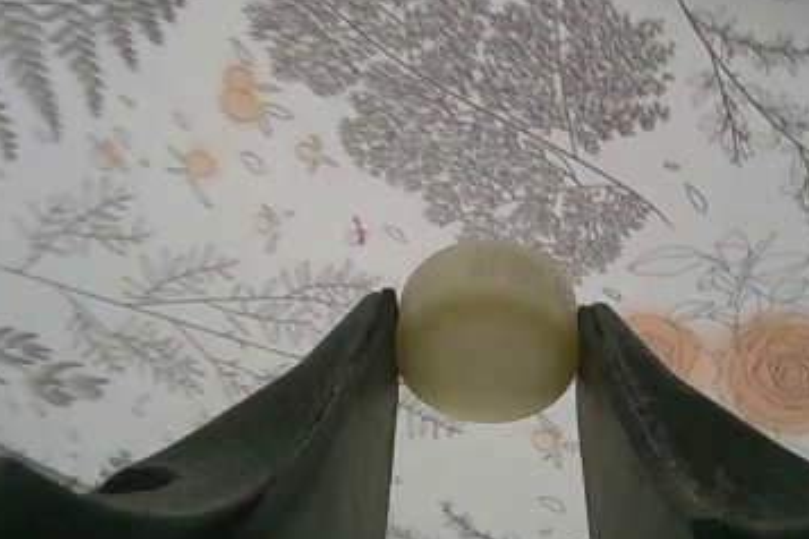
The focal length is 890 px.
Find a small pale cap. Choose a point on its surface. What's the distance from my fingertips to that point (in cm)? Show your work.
Where the fingertips would meet: at (487, 315), depth: about 14.9 cm
Small pale cap: at (486, 345), depth: about 14.0 cm
Ahead = object depth - fingertip depth = 14.0 - 14.9 = -0.9 cm
Right of the fingertips: about 0.0 cm
Down from the fingertips: about 0.4 cm
Total distance = sqrt(ahead^2 + right^2 + down^2) = sqrt((-0.9)^2 + 0.0^2 + 0.4^2) = 1.0 cm
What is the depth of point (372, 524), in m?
0.115
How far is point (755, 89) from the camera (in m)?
0.233
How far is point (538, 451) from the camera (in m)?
0.280
